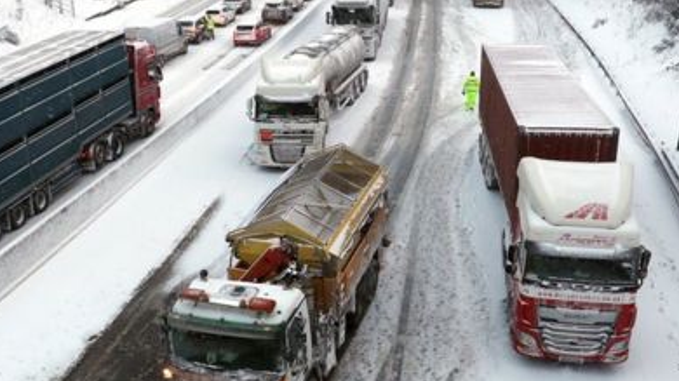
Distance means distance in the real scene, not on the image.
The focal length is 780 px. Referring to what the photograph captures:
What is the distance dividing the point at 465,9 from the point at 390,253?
3512 cm

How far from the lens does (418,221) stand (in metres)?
21.6

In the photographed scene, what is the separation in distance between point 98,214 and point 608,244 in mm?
13832

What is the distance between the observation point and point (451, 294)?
1799 centimetres

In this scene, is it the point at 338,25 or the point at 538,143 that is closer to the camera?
the point at 538,143

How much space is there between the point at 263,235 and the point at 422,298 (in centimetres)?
503

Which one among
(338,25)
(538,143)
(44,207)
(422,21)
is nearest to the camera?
(538,143)

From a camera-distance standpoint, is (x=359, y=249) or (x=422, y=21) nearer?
(x=359, y=249)

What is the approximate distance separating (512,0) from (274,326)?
158 feet

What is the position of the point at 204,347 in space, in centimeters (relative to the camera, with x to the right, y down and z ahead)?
(-205, 238, 1177)

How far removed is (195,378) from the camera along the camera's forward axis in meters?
11.8

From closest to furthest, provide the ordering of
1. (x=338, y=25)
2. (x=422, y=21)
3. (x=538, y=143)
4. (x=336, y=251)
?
(x=336, y=251), (x=538, y=143), (x=338, y=25), (x=422, y=21)

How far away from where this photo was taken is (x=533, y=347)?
1491cm

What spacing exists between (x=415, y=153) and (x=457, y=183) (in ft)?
9.12

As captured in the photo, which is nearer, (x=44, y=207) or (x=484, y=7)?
(x=44, y=207)

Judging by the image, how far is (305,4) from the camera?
53979mm

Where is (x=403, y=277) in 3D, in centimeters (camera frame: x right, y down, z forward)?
(147, 204, 1869)

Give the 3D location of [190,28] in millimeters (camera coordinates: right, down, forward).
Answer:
(-8411, -9161, 43564)

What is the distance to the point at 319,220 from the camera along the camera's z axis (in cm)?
1504

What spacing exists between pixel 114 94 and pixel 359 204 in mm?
12378

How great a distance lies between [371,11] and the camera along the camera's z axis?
37218 mm

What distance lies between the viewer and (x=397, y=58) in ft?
130

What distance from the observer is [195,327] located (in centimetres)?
1164
